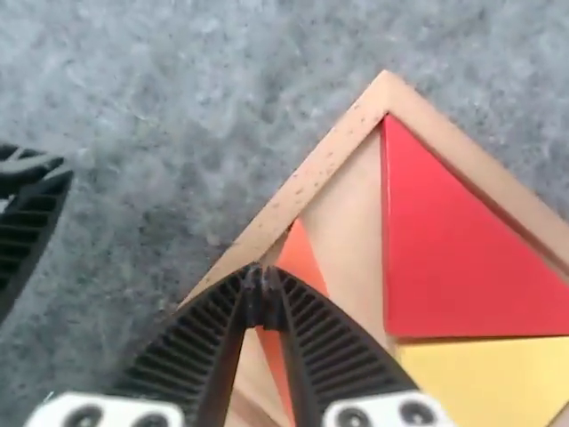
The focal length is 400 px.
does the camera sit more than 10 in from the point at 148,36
No.
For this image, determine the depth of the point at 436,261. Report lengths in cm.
12.7 cm.
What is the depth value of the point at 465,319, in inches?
4.9 in.
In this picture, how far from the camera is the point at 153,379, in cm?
8.1 cm.
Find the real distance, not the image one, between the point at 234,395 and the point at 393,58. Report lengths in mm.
122 mm.
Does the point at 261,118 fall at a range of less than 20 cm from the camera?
Yes.
